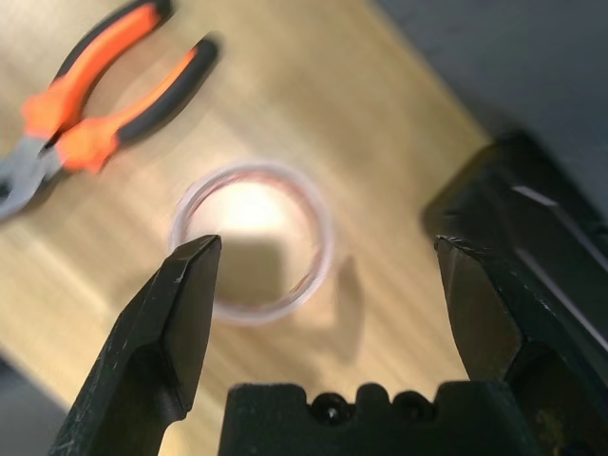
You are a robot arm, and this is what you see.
What is the distance between the camera and the surface at x=118, y=60? Tell me briefly.
Answer:
Roughly 20.9 cm.
Taking depth into account, what's the distance between the surface at x=178, y=92 and the surface at x=443, y=172? Tell me briefly.
Answer:
It comes to 16.4 cm.
Estimate depth: the surface at x=414, y=20. Tell me briefly.
Answer:
Maybe 20.9 cm.
Give me the range from the camera to the surface at x=443, y=172. Tell me briefly.
Answer:
I'd say 23.5 cm.
What depth would a depth sensor at the camera report for the surface at x=363, y=216? Tell me briefly.
Answer:
Approximately 22.6 cm.
Find the depth of the surface at x=47, y=28. Tell me briefly.
Answer:
Around 20.4 cm.
Depth reading at the surface at x=178, y=89? Tell me briefly.
Answer:
About 20.4 cm.
